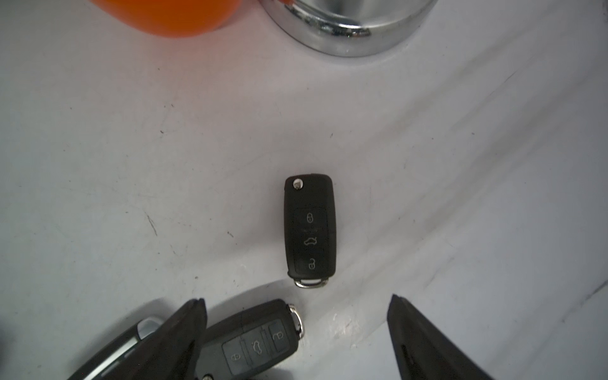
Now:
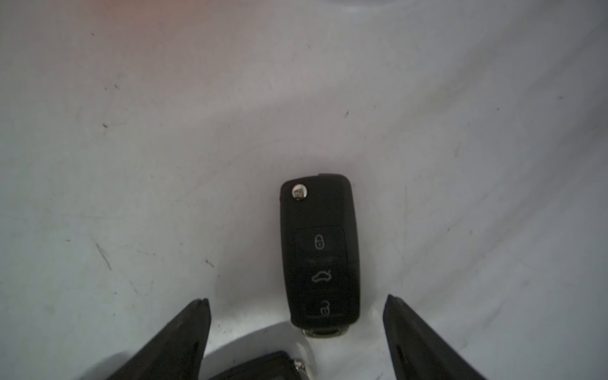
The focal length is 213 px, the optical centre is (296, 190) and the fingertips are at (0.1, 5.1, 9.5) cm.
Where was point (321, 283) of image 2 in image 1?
[310, 245]
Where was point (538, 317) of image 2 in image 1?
[461, 282]
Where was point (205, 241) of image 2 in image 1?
[228, 217]
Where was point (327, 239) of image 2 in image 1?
[315, 216]
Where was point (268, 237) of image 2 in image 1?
[273, 216]
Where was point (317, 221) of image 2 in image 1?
[309, 203]
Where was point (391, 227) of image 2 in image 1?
[360, 214]
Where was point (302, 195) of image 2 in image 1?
[299, 186]
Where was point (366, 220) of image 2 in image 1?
[343, 208]
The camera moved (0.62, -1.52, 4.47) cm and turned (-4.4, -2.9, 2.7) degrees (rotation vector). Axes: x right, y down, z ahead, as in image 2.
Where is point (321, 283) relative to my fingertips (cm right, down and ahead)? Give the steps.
Match in image 1: (310, 245)
Lens distortion: small
Without the rotation = (310, 245) rotated by (4.4, 2.9, -2.7) degrees = (323, 227)
Disparity in y = 227 - 283 = -56 px
Pixels from centre = 227 - 190 = 37 px
Depth = (focal length * move down - pixels from centre * move ahead) / disparity = (213 * (-1.52) - 37 * 4.47) / (-56) = (-323.76 - 165.39) / (-56) = -489.15 / (-56) = 8.7 cm
Right of the camera ~ 1.0 cm
Down from the camera ~ 3.6 cm
Offset = (right, down, depth) - fingertips = (1.0, 3.6, 8.7) - (0.1, 5.1, 9.5) = (0.9, -1.5, -0.8) cm
Between the fingers? maybe
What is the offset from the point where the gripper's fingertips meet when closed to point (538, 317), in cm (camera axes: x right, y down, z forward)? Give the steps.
Match in image 1: (461, 282)
Lens distortion: small
Without the rotation = (461, 282) rotated by (4.4, 2.9, -2.7) degrees = (478, 258)
Disparity in x = 478 - 538 = -60 px
Pixels from centre = 478 - 296 = 182 px
Depth = (focal length * move right - pixels from centre * move ahead) / disparity = (213 * 0.62 - 182 * 4.47) / (-60) = (132.06 - 813.54) / (-60) = -681.48 / (-60) = 11.4 cm
Right of the camera ~ 13.0 cm
Down from the camera ~ 6.4 cm
Offset = (right, down, depth) - fingertips = (13.0, 6.4, 11.4) - (0.1, 5.1, 9.5) = (12.9, 1.3, 1.9) cm
Between the fingers? no
